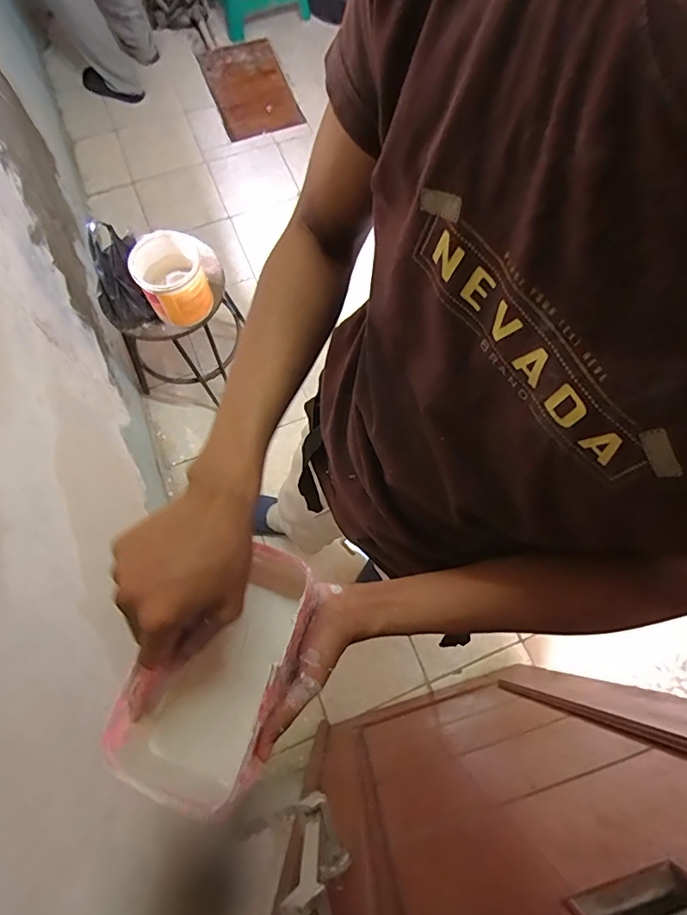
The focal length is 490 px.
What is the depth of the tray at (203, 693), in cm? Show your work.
Opposite edges: (281, 550), (155, 801)
Actual size ≈ 23.8 cm
Apparent size = √((281 - 155)² + (801 - 550)²) = 281 px
Depth = focal length × actual size / apparent size = 490 × 23.8 / 281 = 41.5 cm
